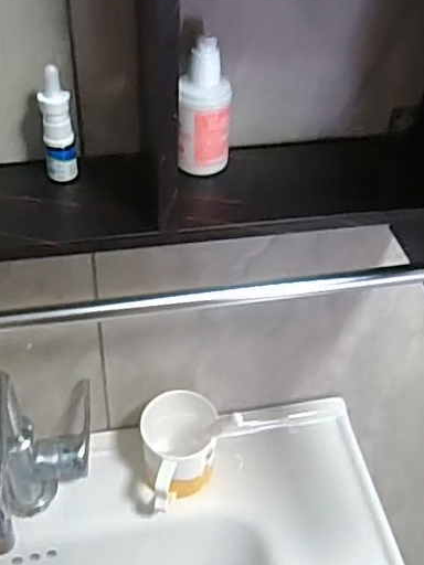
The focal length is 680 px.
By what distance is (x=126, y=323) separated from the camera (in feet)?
2.434

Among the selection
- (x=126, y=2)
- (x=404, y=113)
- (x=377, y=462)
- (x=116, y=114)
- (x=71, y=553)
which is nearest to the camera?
(x=126, y=2)

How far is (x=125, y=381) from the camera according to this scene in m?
0.807

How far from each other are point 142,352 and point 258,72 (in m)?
0.355

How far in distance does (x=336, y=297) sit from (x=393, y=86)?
26.3 centimetres

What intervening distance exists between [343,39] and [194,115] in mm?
145

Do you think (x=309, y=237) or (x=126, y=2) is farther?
(x=309, y=237)

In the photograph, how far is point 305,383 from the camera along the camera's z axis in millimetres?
876

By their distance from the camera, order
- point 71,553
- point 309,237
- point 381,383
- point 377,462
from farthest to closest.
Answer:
1. point 377,462
2. point 381,383
3. point 71,553
4. point 309,237

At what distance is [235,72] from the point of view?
55.3 centimetres

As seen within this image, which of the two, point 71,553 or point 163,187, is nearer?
point 163,187

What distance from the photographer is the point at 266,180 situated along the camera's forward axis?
64.5cm

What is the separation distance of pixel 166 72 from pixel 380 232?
38.1 cm

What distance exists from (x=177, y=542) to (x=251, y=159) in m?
0.454

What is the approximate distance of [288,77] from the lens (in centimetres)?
56.7

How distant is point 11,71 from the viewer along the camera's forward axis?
0.520 m

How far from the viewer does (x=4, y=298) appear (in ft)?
2.218

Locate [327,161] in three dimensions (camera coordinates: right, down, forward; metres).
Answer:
(0.111, -0.117, 0.645)

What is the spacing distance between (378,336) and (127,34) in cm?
49.6

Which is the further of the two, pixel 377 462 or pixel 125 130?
pixel 377 462

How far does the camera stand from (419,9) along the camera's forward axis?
1.773 ft

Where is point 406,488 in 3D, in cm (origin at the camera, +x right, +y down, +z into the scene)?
(31.1, 32.7, 111.0)

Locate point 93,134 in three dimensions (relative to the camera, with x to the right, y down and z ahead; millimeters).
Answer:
(-100, -126, 568)
